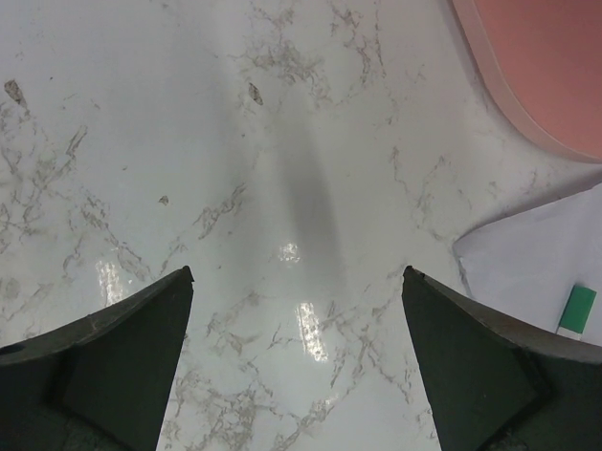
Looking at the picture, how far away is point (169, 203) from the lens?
0.213m

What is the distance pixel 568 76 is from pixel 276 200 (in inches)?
7.30

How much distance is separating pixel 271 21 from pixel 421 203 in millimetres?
142

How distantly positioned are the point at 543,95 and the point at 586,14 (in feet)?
0.180

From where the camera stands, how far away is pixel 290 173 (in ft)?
0.730

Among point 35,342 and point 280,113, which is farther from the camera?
point 280,113

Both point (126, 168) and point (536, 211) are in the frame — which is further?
point (536, 211)

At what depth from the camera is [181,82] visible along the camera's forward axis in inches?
8.32

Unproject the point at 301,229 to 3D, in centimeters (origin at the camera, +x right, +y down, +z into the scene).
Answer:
(0.1, 0.3, 22.5)

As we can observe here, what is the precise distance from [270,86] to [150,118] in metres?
0.071

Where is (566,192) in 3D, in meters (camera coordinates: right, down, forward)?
(0.180, -0.022, 0.251)

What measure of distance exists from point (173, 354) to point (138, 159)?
0.410 feet

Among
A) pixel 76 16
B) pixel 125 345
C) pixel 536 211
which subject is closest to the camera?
pixel 125 345

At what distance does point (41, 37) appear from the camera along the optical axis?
0.200 m

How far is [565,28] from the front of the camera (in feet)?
0.705

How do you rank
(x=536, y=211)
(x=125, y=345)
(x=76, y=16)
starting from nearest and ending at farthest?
1. (x=125, y=345)
2. (x=76, y=16)
3. (x=536, y=211)

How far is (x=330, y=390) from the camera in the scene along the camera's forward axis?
0.763 ft

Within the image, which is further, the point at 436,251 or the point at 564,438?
the point at 436,251

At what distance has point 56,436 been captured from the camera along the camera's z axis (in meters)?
0.069

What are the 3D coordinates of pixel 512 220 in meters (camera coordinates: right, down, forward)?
(0.134, -0.003, 0.235)

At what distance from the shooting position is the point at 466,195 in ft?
0.788

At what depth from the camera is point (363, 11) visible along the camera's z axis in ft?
0.738

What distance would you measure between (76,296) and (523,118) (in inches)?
10.87
